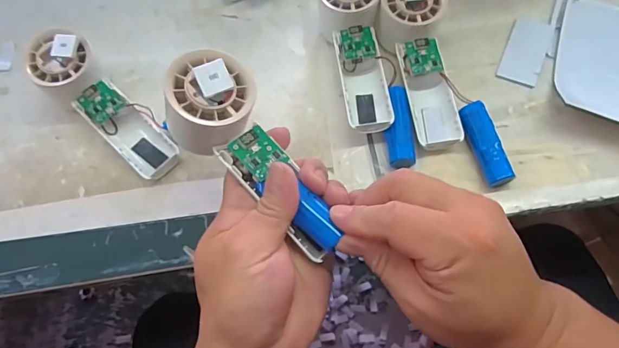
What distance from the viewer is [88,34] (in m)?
0.432

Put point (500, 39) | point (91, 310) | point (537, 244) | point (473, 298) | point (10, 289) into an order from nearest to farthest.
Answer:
point (473, 298) < point (10, 289) < point (500, 39) < point (537, 244) < point (91, 310)

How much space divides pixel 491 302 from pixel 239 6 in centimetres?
37.1

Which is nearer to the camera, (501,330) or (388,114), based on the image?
(501,330)

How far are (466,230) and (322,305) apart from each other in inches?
4.25

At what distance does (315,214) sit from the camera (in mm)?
266

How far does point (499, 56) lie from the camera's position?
406 millimetres

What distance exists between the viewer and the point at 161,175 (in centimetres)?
36.7

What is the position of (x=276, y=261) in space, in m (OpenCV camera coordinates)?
(-0.019, 0.050, 0.244)

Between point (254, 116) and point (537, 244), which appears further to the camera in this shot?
point (537, 244)

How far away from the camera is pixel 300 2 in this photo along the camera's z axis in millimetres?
439

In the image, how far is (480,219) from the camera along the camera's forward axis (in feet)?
0.720

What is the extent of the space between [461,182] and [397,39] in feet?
0.460

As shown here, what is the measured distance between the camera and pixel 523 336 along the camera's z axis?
22.3cm

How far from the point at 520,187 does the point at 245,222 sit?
0.235 m

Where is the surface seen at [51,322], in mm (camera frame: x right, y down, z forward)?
(-613, 352, 1008)

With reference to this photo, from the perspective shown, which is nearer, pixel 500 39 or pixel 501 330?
pixel 501 330

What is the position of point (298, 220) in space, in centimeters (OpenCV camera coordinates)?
(-0.7, 2.9, 26.7)

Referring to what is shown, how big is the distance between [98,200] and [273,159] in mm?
182

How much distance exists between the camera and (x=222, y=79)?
27.0 centimetres

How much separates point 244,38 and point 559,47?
0.304m

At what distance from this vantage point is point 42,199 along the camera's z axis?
36.8cm

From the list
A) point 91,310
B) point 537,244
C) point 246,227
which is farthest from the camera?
point 91,310
